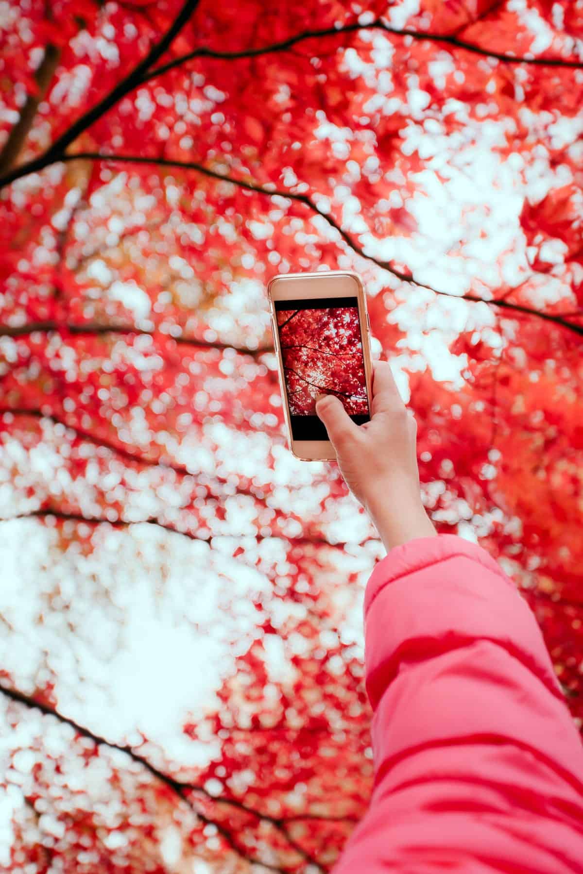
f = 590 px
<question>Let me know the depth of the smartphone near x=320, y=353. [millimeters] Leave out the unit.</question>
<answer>427</answer>
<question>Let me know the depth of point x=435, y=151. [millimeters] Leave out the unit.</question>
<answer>468</answer>
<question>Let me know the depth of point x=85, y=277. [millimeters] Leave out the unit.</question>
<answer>528</answer>
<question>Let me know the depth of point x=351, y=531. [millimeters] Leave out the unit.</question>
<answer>538</answer>
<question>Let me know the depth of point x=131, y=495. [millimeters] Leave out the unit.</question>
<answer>559</answer>
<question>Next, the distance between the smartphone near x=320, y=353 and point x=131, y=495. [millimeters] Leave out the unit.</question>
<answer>246</answer>
